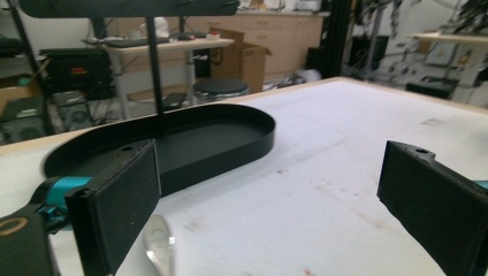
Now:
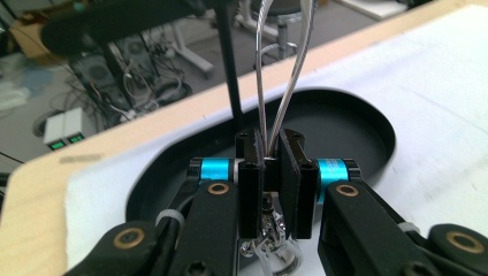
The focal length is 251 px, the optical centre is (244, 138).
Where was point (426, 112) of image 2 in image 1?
[305, 123]
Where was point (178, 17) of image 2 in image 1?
[117, 12]
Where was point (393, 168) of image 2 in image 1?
[277, 148]
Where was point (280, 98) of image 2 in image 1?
[197, 108]
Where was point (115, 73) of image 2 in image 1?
hidden
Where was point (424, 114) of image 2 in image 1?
[303, 124]
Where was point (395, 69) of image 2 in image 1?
[288, 104]
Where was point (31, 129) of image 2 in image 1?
out of view
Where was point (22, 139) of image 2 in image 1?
out of view
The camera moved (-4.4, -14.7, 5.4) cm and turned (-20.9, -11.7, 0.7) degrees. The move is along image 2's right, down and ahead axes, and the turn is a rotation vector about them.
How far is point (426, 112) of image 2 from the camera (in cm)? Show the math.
In image 1: (305, 123)
Lens distortion: small
Without the rotation = (305, 123) rotated by (20.9, 11.7, -0.7) degrees = (372, 17)
Shift in y = 17 − 112 = -95 px
Pixels from centre = 17 − 138 = -121 px
Depth = (focal length × move down − pixels from centre × move ahead) / shift = (251 × (-14.7) − (-121) × 5.4) / (-95) = (-3689.7 − (-653.4)) / (-95) = -3036.3 / (-95) = 32.0 cm
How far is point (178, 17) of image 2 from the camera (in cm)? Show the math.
In image 1: (117, 12)
Lens distortion: small
Without the rotation = (117, 12) rotated by (20.9, 11.7, -0.7) degrees = (147, -113)
Shift in y = -113 − 17 = -130 px
Pixels from centre = -113 − 138 = -251 px
Depth = (focal length × move down − pixels from centre × move ahead) / shift = (251 × (-14.7) − (-251) × 5.4) / (-130) = (-3689.7 − (-1355.4)) / (-130) = -2334.3 / (-130) = 18.0 cm
